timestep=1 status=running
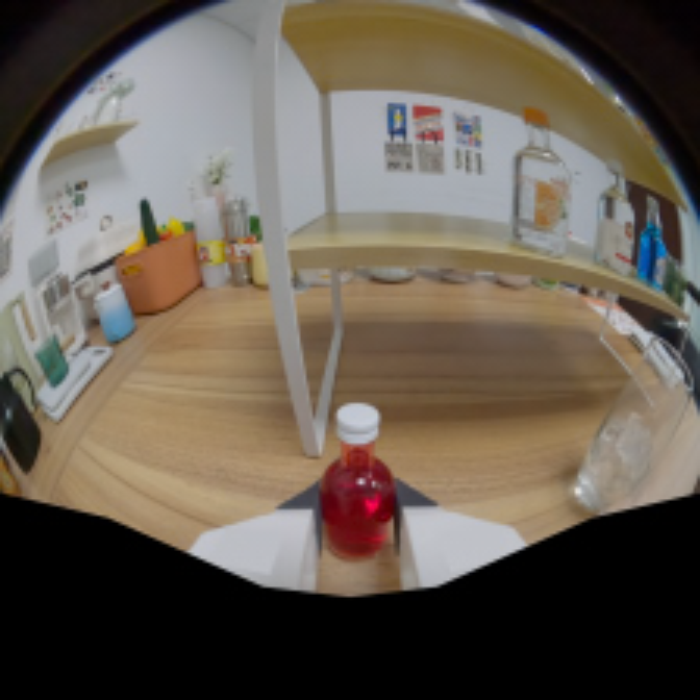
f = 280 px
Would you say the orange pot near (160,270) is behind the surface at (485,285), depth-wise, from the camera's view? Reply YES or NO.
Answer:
NO
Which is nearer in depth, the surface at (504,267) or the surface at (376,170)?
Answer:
surface at (504,267)
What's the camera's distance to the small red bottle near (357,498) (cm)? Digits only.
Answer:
10.3
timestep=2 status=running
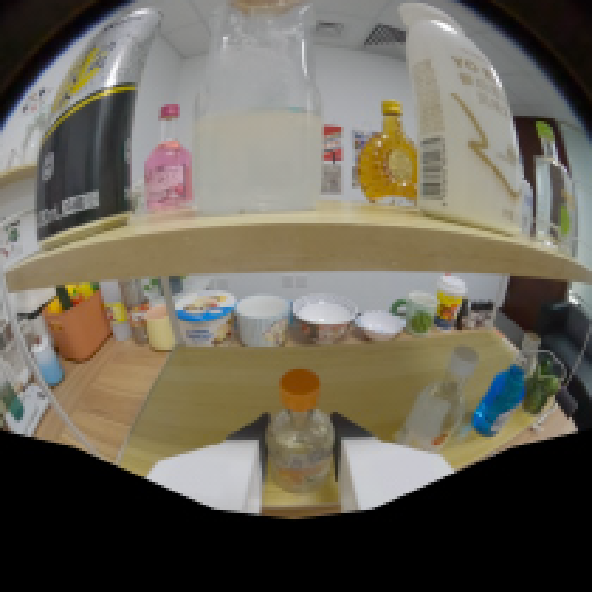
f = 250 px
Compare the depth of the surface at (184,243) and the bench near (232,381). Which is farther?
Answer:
bench near (232,381)
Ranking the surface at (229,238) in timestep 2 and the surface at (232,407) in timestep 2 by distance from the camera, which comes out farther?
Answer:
surface at (232,407) in timestep 2
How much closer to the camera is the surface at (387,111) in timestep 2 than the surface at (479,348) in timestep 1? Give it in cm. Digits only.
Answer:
18.2
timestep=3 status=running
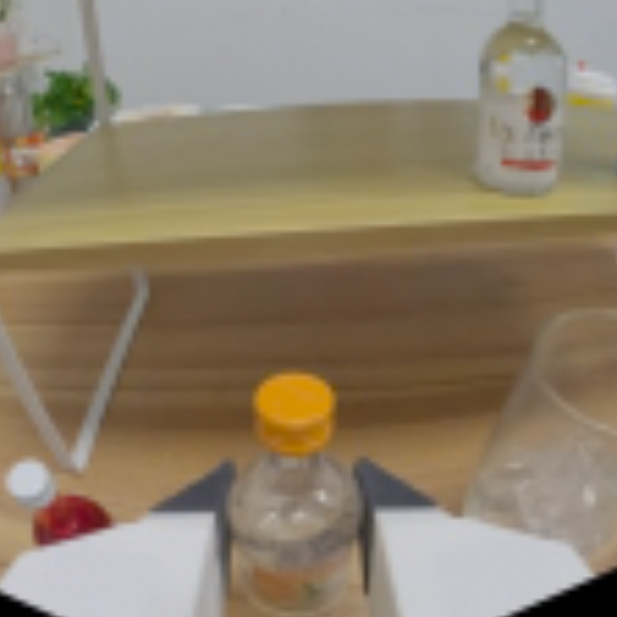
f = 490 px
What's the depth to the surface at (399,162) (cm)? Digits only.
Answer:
22.0
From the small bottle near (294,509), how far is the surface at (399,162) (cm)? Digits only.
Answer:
16.9
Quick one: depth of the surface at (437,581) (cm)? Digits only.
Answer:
7.1
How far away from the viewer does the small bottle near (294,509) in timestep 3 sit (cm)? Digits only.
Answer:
10.6
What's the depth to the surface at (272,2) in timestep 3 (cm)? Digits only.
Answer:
158.8
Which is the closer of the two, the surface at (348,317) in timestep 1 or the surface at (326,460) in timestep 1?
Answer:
surface at (326,460) in timestep 1
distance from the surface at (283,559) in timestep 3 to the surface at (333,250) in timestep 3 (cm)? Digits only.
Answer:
10.7
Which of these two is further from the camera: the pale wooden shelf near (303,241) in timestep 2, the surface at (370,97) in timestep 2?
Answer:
surface at (370,97) in timestep 2
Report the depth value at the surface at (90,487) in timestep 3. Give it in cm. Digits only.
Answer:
25.5
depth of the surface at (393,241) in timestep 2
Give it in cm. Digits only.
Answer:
5.1
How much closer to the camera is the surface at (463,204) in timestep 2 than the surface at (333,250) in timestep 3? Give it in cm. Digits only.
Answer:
10.3
